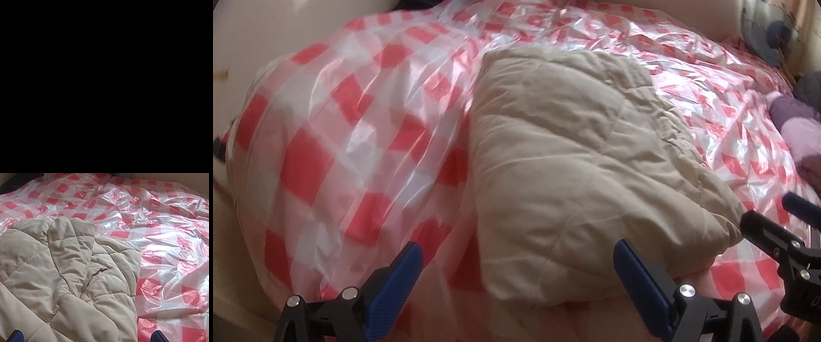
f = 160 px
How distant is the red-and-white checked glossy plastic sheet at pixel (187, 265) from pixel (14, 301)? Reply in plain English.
Roughly 40.7 cm in a straight line.
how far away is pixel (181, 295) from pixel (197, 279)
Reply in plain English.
Somewhere around 8.2 cm.
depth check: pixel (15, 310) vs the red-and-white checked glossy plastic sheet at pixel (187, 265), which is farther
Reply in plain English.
It would be the red-and-white checked glossy plastic sheet at pixel (187, 265).
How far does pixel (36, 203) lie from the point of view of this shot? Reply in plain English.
Around 68.9 cm.
